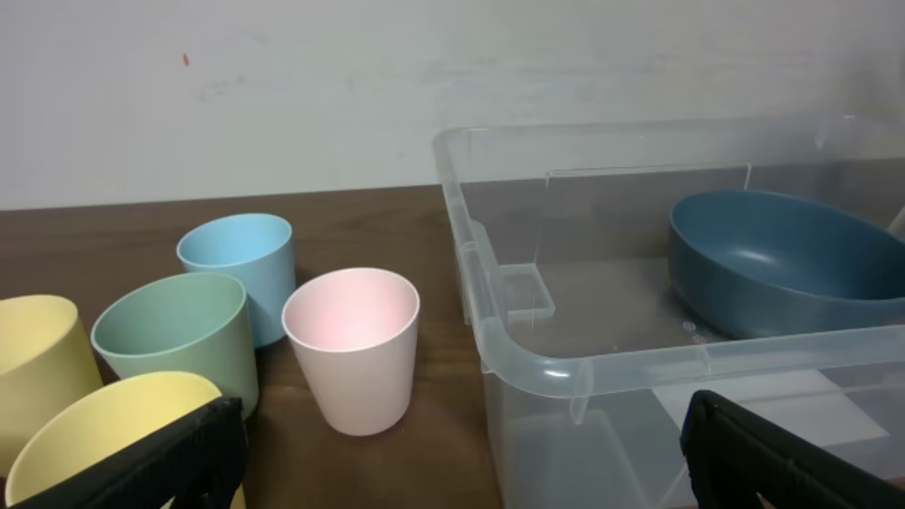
compared to the container at x=576, y=365, the yellow cup at x=48, y=368 is more to the left in this shot.
Looking at the image, the container at x=576, y=365 is positioned relative to the dark blue bowl at x=786, y=267 in this vertical direction: down.
Pushing the container at x=576, y=365 to the yellow cup at x=48, y=368 moves it, in depth from the camera, farther
In this photo, the way the container at x=576, y=365 must go, left or right, to reach the dark blue bowl at x=786, y=267 is right.
Judged by distance to the camera, the yellow cup at x=48, y=368 versus the dark blue bowl at x=786, y=267 is closer.
